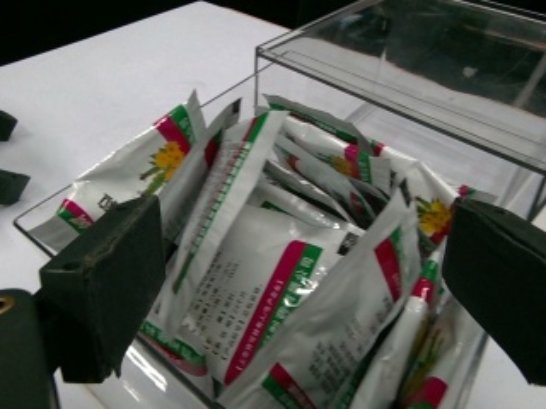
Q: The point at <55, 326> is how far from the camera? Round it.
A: About 6 centimetres
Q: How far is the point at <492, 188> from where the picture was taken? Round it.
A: About 17 centimetres
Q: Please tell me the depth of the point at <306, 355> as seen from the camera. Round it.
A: About 11 centimetres
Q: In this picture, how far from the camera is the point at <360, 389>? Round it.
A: About 10 centimetres
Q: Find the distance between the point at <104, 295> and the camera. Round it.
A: About 7 centimetres
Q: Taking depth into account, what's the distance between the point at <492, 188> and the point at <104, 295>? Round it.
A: About 17 centimetres
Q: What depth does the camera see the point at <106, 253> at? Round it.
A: About 7 centimetres
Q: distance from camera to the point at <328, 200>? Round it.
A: About 15 centimetres
